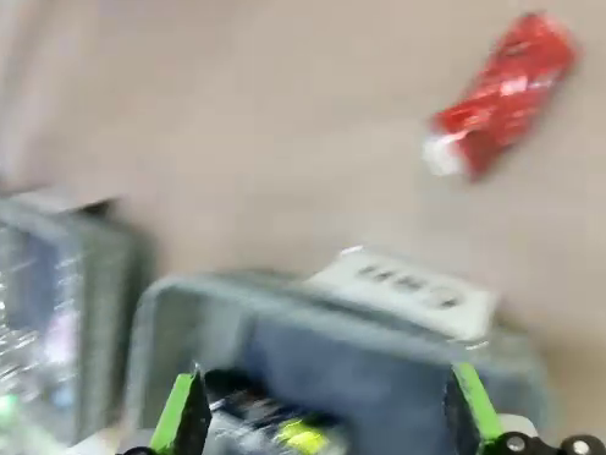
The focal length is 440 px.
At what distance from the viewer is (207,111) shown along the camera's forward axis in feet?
1.35

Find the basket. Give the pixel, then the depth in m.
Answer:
[290,307], 0.261 m

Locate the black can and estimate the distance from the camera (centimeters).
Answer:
(277, 428), 30.0 centimeters

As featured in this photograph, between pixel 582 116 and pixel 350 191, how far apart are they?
18.9 centimetres

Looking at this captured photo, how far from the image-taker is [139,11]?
1.569 ft

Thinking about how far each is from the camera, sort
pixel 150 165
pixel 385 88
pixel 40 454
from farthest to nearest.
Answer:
pixel 40 454
pixel 150 165
pixel 385 88

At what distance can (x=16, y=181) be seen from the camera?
0.56 meters

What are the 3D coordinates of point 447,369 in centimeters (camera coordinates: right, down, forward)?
(10.3, 10.0, 29.0)

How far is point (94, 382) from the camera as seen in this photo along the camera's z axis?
1.196ft

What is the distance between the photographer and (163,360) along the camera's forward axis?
0.33 meters

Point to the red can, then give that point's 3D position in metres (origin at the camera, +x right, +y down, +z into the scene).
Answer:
[502,94], at (0.131, -0.090, 0.263)

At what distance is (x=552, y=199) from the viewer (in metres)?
0.28

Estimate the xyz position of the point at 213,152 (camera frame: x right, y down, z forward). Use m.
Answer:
(-0.083, -0.071, 0.403)

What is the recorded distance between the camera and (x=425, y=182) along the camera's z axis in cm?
31.8

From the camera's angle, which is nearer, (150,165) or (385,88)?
(385,88)

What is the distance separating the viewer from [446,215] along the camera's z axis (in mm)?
310

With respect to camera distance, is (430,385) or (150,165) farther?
(150,165)

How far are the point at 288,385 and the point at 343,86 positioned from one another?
0.25m

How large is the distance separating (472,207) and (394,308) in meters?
0.11

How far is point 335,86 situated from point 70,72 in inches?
15.76
